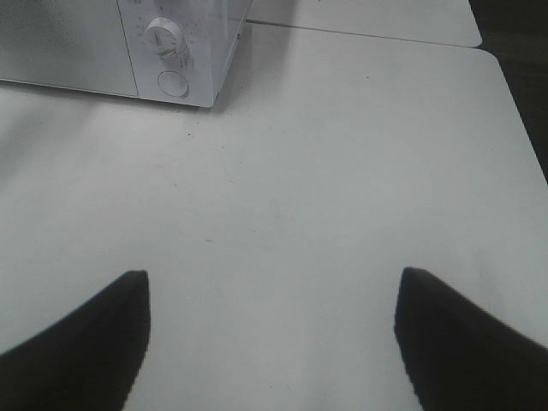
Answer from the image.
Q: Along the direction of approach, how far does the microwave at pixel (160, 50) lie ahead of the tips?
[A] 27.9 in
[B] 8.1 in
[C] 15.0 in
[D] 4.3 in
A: [C] 15.0 in
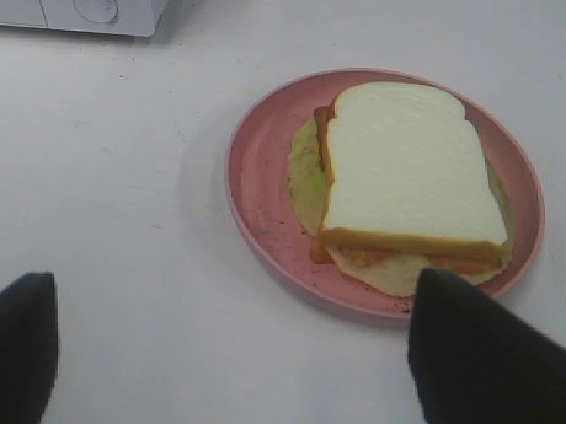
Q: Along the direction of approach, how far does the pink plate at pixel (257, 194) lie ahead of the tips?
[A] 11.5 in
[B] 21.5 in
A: [A] 11.5 in
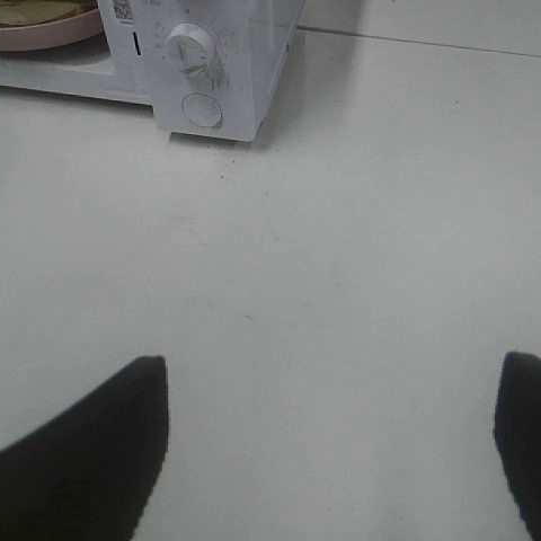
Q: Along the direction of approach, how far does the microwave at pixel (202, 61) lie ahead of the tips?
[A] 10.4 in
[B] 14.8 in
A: [B] 14.8 in
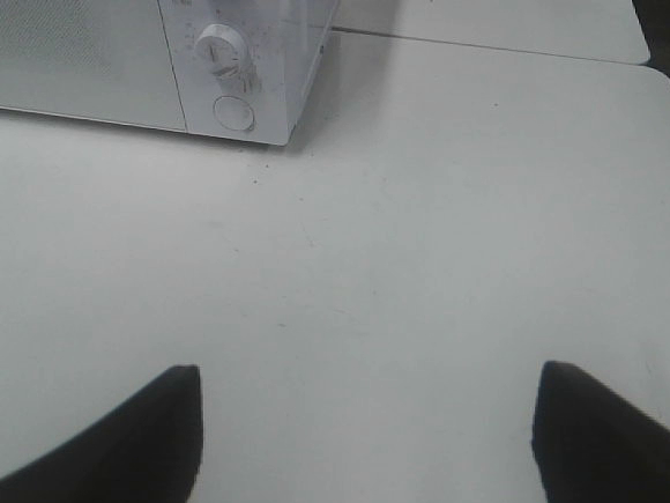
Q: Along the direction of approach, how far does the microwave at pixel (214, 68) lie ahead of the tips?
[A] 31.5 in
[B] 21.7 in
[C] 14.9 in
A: [C] 14.9 in
